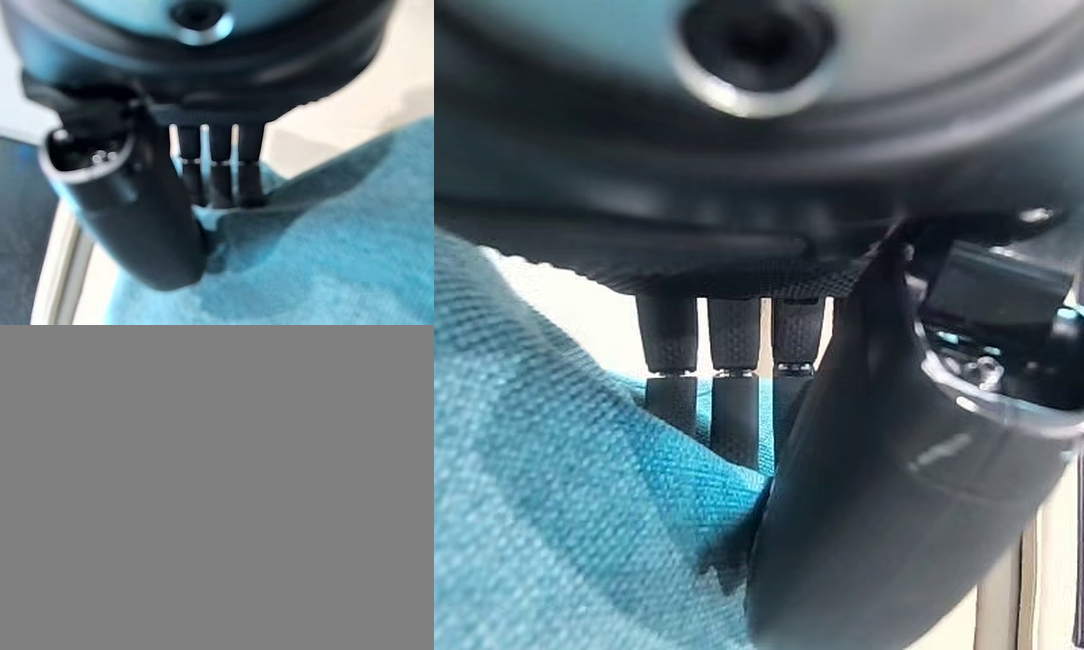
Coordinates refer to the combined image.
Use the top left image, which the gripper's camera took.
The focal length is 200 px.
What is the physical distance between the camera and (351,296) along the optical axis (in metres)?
0.097

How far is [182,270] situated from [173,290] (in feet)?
0.049

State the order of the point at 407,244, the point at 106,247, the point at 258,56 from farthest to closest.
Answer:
the point at 407,244
the point at 106,247
the point at 258,56

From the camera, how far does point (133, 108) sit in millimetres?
62

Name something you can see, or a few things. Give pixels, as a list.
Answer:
- blue cushion (326, 264)

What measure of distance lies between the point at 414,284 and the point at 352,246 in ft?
0.088

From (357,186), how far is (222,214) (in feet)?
0.249

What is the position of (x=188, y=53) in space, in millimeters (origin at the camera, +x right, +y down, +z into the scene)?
(-6, -26, 46)

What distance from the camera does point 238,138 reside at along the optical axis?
0.370ft

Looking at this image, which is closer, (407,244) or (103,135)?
(103,135)

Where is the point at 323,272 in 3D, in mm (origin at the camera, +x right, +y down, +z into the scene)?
(55, 53, 105)

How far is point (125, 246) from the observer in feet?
0.228

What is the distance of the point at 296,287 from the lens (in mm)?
107

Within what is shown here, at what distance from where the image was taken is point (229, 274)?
111 mm

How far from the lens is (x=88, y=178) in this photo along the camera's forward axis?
0.054 m

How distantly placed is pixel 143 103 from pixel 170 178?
0.026 m

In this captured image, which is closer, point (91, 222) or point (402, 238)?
point (91, 222)

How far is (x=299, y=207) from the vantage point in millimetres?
114
